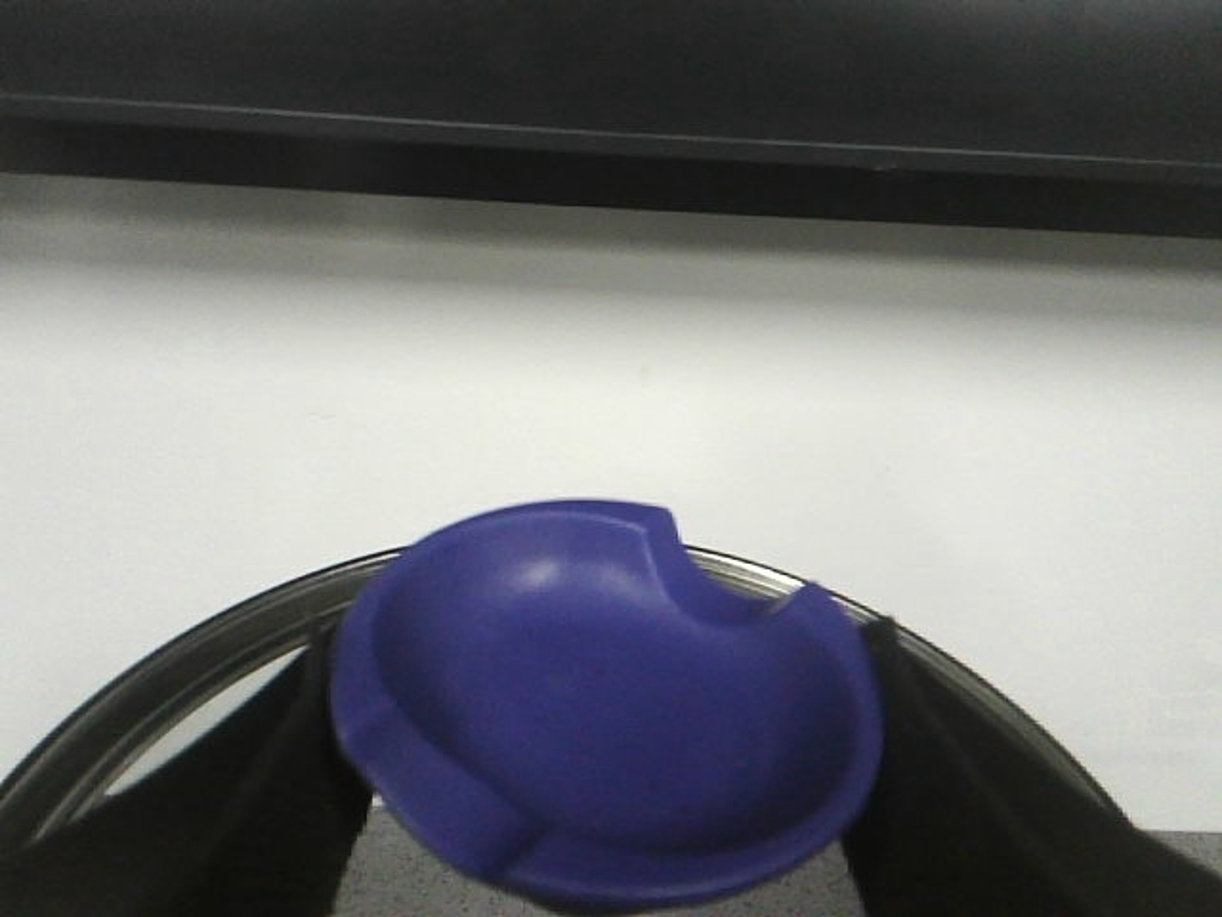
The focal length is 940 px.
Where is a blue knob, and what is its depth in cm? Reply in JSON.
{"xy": [604, 730], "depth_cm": 10.6}
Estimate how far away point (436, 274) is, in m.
0.354
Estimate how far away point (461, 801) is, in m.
0.088
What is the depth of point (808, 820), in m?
0.091
